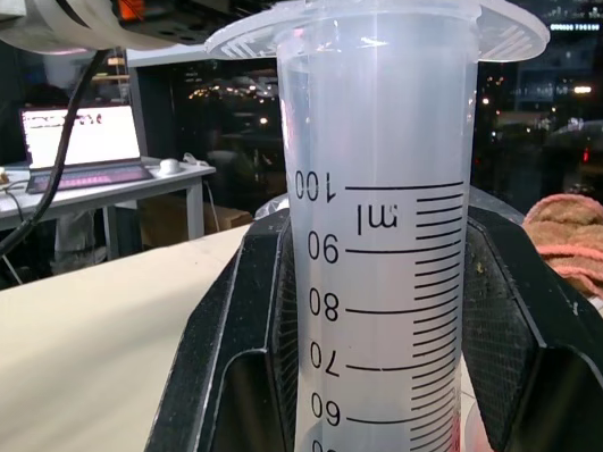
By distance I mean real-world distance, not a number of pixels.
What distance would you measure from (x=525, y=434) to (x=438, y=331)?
0.020m

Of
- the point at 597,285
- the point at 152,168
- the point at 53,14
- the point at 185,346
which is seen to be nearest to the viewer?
the point at 185,346

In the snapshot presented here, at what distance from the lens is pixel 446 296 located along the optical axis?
0.250ft

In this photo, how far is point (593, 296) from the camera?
0.460 meters

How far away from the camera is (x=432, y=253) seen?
0.072 m

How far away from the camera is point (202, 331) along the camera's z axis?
2.55 inches

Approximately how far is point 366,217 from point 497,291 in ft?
0.077

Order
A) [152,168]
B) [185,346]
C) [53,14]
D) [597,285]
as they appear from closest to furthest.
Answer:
[185,346], [53,14], [597,285], [152,168]

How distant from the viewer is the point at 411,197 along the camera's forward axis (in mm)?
69

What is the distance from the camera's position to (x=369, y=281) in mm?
73

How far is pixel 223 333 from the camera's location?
0.207 ft

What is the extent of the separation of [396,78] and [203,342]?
0.048 m

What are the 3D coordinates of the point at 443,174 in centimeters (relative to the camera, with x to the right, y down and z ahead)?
(2.3, -0.8, 7.0)

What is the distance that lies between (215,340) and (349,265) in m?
0.024

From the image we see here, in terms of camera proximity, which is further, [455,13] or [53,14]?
[53,14]

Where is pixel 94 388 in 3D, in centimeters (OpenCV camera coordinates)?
(-16.8, 13.2, 37.1)

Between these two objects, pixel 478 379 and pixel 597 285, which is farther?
pixel 597 285

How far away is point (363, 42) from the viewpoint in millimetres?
66

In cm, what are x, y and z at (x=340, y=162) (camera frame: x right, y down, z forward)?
(0.6, -1.0, 7.0)

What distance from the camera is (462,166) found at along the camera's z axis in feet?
0.239

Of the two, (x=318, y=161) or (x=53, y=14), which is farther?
(x=53, y=14)

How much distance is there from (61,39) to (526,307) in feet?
0.826

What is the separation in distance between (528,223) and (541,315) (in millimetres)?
566
